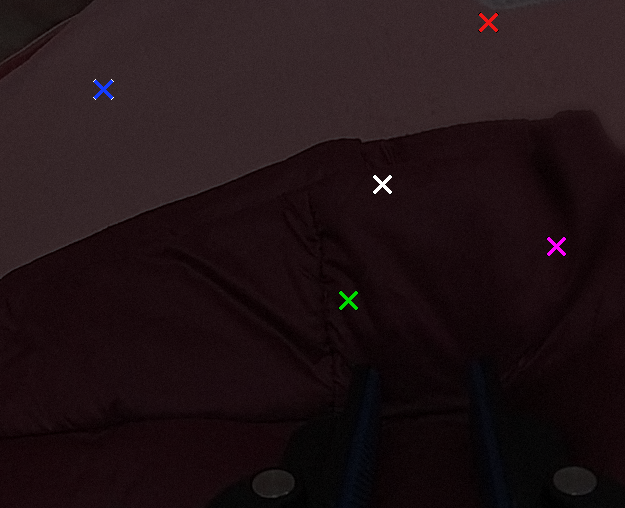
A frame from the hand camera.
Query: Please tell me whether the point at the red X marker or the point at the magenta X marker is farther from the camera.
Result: point at the red X marker
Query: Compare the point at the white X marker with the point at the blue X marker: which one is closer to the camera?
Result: point at the white X marker
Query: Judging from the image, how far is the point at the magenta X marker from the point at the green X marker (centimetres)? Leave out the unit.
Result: 5.2
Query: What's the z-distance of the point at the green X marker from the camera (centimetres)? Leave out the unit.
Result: 13.6
